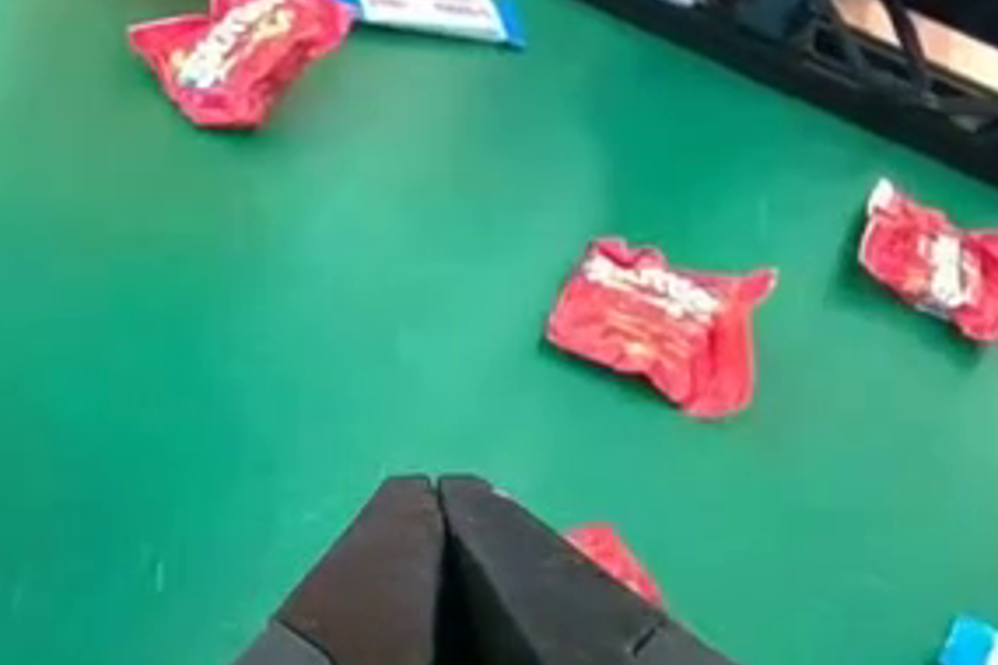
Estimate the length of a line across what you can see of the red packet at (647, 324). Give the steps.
Actual size: about 7.4 cm
Edge pixels: (555, 306), (750, 346)
Size in the image = sqrt((750 - 555)^2 + (346 - 306)^2) = 199 px
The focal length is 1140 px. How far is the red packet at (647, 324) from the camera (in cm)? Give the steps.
Distance = focal length * actual size / size in the image = 1140 * 7.4 / 199 = 42.4 cm
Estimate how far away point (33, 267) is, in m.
0.366
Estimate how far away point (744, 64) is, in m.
0.587
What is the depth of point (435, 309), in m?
0.404
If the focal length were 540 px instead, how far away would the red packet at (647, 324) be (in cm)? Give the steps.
Distance = focal length * actual size / size in the image = 540 * 7.4 / 199 = 20.1 cm
